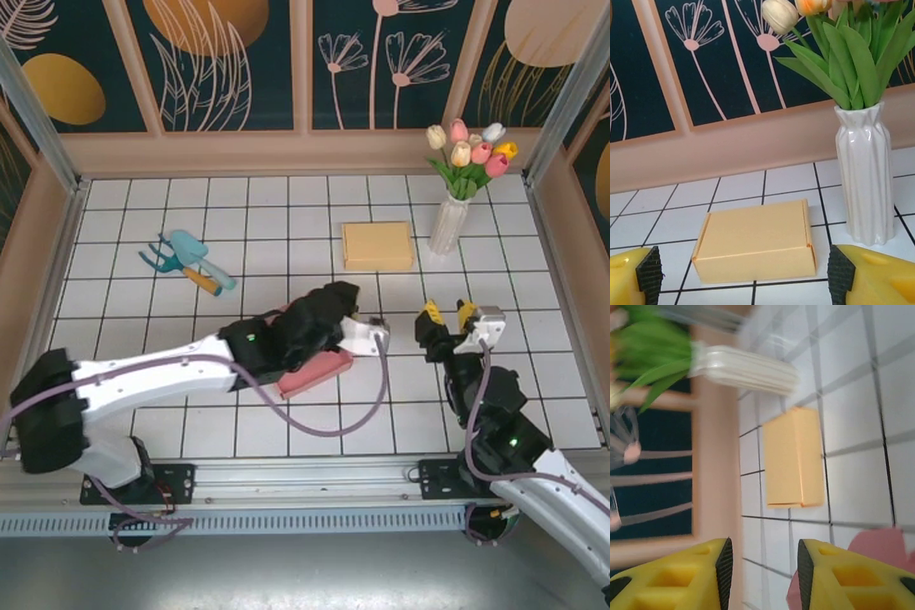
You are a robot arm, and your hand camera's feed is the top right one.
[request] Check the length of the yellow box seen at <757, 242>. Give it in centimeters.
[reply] 15.2 cm
